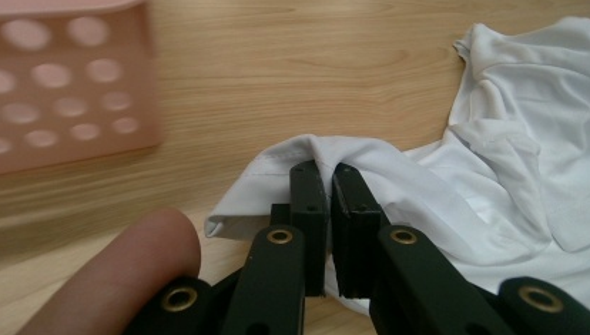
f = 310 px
**In terms of depth, which comes first from the camera: the white cloth near (x=328, y=150) or the surface at (x=213, y=109)?**
The white cloth near (x=328, y=150)

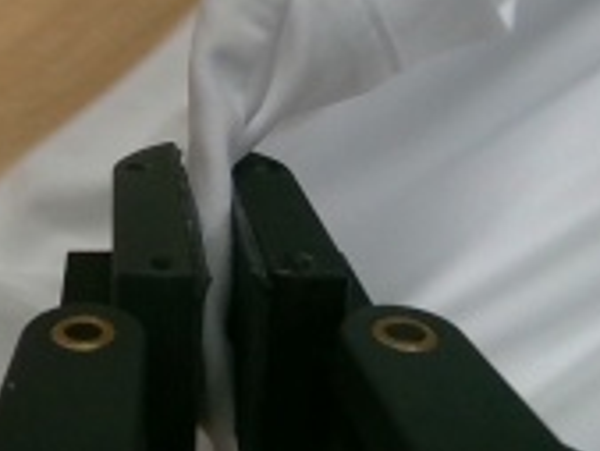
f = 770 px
**In terms of depth, which comes first from the camera: the surface at (x=342, y=339) or the surface at (x=530, y=261)?**
The surface at (x=342, y=339)

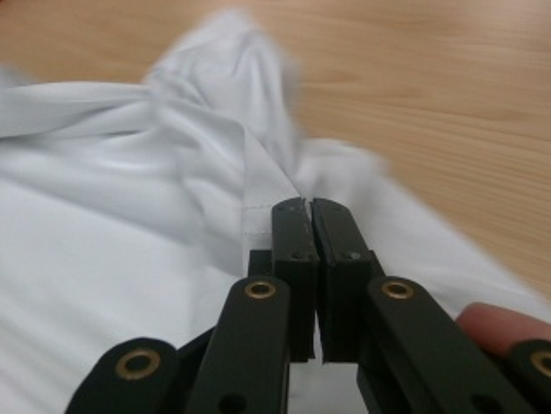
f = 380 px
**In terms of depth, which comes first from the camera: the surface at (x=45, y=256) or the surface at (x=288, y=42)?**
The surface at (x=45, y=256)

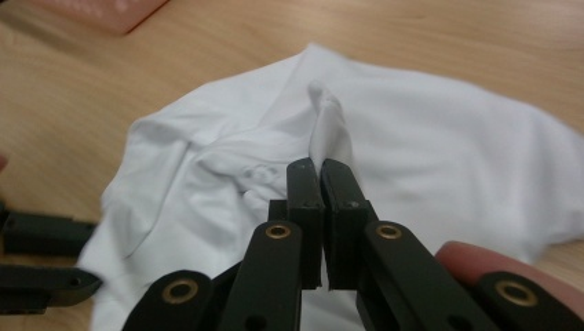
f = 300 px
**In terms of depth, which comes first from the camera: the surface at (x=256, y=115) or the surface at (x=358, y=36)?**
The surface at (x=256, y=115)

